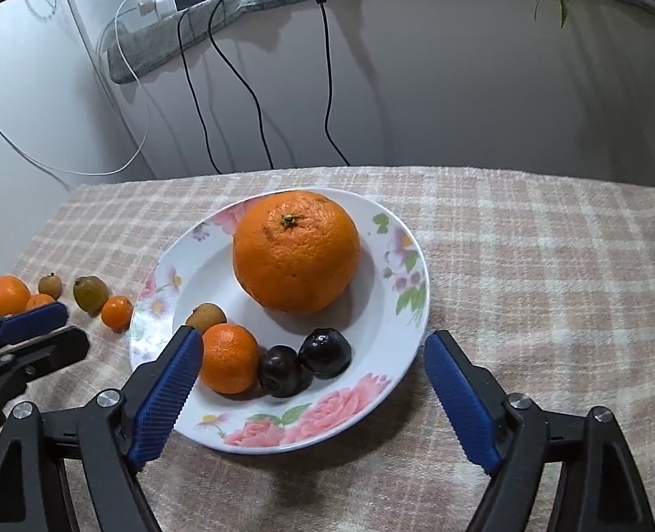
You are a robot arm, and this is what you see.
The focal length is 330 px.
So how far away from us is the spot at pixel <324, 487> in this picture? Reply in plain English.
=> From the lens, the spot at pixel <324, 487> is about 13.0cm away.
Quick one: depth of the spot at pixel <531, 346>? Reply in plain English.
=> The estimated depth of the spot at pixel <531, 346> from the camera is 15.4cm.
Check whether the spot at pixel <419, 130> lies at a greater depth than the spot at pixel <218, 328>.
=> Yes.
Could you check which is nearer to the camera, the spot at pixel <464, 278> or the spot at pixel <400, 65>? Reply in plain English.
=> Of the spot at pixel <464, 278> and the spot at pixel <400, 65>, the camera is closer to the spot at pixel <464, 278>.
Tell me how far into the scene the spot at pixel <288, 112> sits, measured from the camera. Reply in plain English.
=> From the viewpoint of this photo, the spot at pixel <288, 112> is 45.2cm away.
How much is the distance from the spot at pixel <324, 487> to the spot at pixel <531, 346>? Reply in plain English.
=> The distance of the spot at pixel <324, 487> from the spot at pixel <531, 346> is about 13.1cm.
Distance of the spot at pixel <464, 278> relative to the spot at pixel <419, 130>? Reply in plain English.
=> The real-world distance between the spot at pixel <419, 130> and the spot at pixel <464, 278> is approximately 30.4cm.
